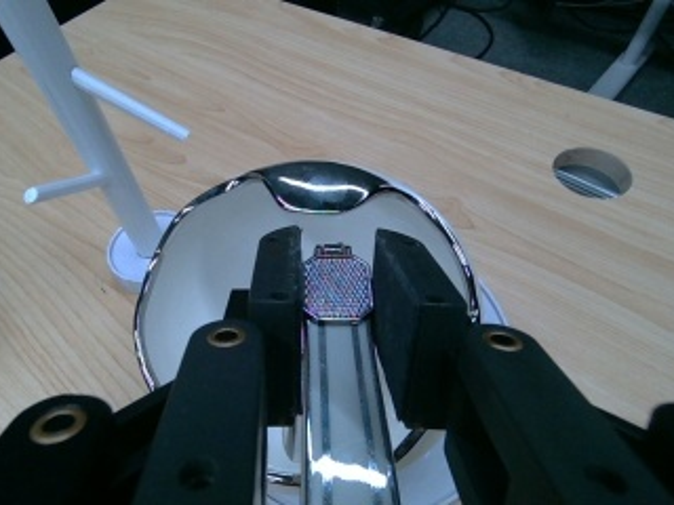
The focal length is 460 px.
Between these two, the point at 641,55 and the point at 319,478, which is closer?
the point at 319,478

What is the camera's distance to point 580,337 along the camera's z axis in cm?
26.0

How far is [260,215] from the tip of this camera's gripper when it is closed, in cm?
10.2

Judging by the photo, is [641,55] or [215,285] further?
[641,55]

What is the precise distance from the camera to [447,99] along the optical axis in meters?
0.382

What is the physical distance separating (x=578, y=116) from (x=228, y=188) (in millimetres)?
301

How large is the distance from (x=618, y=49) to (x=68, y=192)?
1.755 metres

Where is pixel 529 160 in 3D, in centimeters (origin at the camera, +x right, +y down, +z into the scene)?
(13.7, -6.6, 33.9)

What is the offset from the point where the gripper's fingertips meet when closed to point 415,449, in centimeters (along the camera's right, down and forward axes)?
(2.6, 5.7, 3.7)

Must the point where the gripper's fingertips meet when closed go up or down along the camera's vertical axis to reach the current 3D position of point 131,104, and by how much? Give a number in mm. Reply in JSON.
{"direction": "up", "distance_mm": 72}

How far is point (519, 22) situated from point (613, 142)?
152.4 centimetres

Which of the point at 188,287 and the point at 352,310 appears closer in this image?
the point at 352,310

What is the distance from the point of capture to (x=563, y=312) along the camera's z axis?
0.269 meters

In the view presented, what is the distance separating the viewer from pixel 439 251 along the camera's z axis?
0.576ft

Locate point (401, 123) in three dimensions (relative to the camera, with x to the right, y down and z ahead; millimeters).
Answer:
(50, -103, 368)

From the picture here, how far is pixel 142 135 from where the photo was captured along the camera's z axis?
0.373 meters

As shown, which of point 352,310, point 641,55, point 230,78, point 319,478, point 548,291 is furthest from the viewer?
point 641,55

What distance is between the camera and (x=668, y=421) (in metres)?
0.062

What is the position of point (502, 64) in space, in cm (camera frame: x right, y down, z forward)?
(51.9, -59.7, 149.0)

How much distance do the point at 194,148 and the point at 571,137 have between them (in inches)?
11.30

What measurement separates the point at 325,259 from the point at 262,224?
0.095 m

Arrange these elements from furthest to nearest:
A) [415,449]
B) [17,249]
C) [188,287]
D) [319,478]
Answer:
1. [17,249]
2. [188,287]
3. [415,449]
4. [319,478]

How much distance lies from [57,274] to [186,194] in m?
0.103

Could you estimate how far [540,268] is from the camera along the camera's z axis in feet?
0.937

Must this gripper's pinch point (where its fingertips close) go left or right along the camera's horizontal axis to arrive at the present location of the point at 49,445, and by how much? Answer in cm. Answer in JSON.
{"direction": "left", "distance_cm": 3.4}

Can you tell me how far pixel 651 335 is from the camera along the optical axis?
0.851ft

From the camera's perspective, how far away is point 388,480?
71 mm
